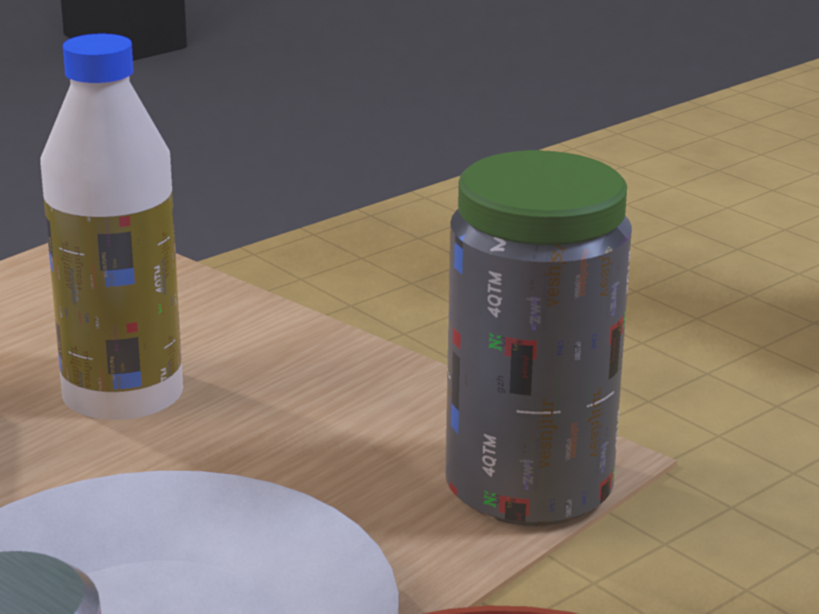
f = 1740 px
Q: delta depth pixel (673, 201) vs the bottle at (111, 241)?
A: 29.3 cm
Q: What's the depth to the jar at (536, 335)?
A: 69.9 cm
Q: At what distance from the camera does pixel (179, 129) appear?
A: 288.9 cm
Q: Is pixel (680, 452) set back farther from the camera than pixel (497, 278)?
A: yes
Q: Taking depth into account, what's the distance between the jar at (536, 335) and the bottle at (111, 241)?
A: 20.8 cm
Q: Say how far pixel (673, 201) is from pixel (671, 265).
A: 9.4 cm
